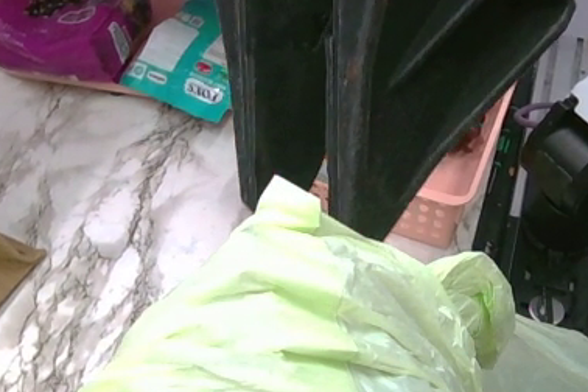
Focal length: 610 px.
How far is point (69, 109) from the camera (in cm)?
66.3
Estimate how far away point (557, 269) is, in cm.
55.1
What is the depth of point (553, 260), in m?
0.556
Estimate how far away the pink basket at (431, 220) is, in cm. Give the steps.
Physical size ≈ 13.3 cm
Opposite edges: (419, 239), (503, 118)
Size in the image = √((503 - 419)² + (239 - 118)²) = 147 px
Depth = focal length · physical size / size in the image = 610 · 13.3 / 147 = 55.2 cm
